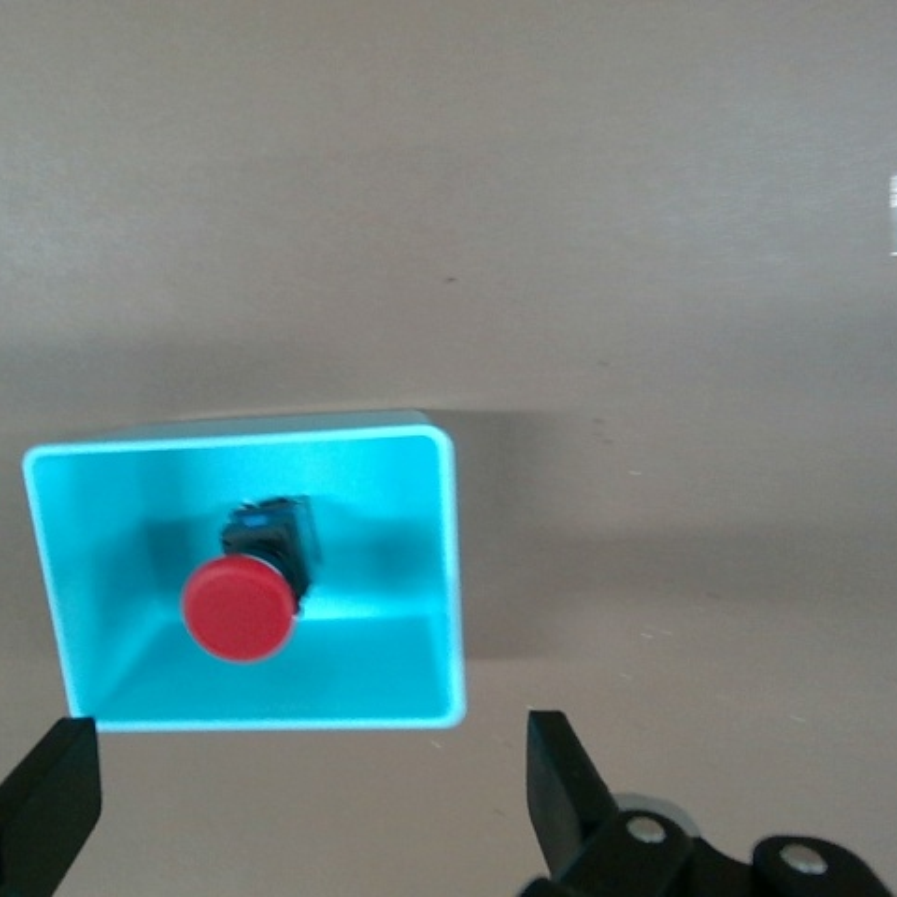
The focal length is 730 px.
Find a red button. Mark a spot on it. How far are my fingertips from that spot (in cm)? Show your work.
Where the fingertips would meet: pixel (317, 730), depth ≈ 16.4 cm
Red button: pixel (238, 602), depth ≈ 23.6 cm
Forward = object depth - fingertip depth = 23.6 - 16.4 = 7.2 cm
Right of the fingertips ≈ -3.0 cm
Down from the fingertips ≈ -1.5 cm
Distance = sqrt(forward^2 + right^2 + down^2) = sqrt(7.2^2 + (-3.0)^2 + (-1.5)^2) = 7.9 cm
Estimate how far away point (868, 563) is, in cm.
29.6
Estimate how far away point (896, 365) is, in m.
0.28
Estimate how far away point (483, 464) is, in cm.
30.1
